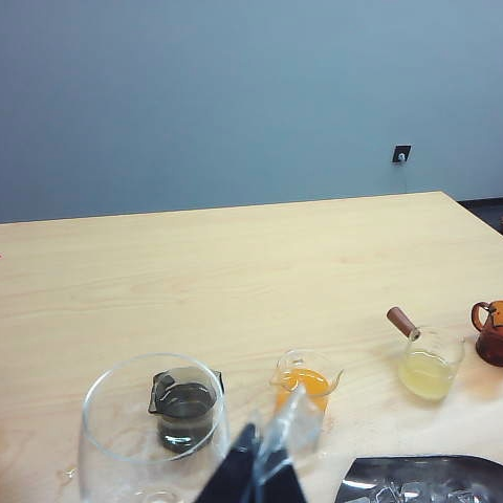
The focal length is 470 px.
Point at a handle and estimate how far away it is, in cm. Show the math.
Location: (396, 316)
Edges: (390, 309), (417, 337)
Apparent size = sqrt((417 - 390)**2 + (337 - 309)**2) = 39 px
True size ~ 4.6 cm
Depth = focal length * true size / apparent size = 470 * 4.6 / 39 = 55.4 cm
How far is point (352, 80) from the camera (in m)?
2.068
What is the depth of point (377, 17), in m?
1.953
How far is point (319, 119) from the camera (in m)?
2.104
